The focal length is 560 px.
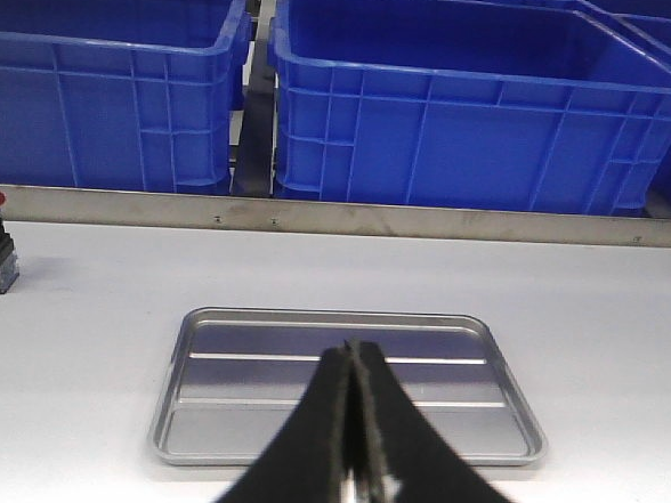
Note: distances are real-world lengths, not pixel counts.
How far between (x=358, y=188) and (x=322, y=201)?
0.040 m

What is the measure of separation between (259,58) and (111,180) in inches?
18.45

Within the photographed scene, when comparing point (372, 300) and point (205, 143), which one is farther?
point (205, 143)

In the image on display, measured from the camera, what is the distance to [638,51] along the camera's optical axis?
2.132 feet

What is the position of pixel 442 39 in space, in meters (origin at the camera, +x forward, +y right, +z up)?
(0.796, 0.152, 0.303)

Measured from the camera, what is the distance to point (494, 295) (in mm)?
510

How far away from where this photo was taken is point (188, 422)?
0.346 m

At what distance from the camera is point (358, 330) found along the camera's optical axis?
444 mm

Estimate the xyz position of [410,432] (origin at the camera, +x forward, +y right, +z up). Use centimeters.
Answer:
(8.1, 1.1, -2.6)

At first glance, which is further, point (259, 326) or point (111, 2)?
point (111, 2)

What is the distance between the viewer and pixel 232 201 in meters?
0.569

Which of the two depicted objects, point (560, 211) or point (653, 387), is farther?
point (560, 211)

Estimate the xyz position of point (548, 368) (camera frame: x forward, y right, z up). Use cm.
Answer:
(42.6, 16.0, -8.8)

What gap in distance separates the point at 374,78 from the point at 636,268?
334 mm

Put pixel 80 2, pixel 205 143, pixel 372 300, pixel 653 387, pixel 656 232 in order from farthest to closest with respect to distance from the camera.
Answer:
pixel 80 2, pixel 656 232, pixel 205 143, pixel 372 300, pixel 653 387

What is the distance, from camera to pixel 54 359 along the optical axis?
388mm

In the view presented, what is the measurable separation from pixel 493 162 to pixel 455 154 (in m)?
0.041

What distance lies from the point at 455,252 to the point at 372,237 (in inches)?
3.45

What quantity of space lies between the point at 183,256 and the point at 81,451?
0.748 feet

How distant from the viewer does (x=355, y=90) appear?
0.516 meters

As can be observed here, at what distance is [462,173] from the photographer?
1.895 feet

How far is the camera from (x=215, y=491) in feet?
1.010

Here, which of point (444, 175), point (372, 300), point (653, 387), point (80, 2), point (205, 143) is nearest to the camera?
point (653, 387)
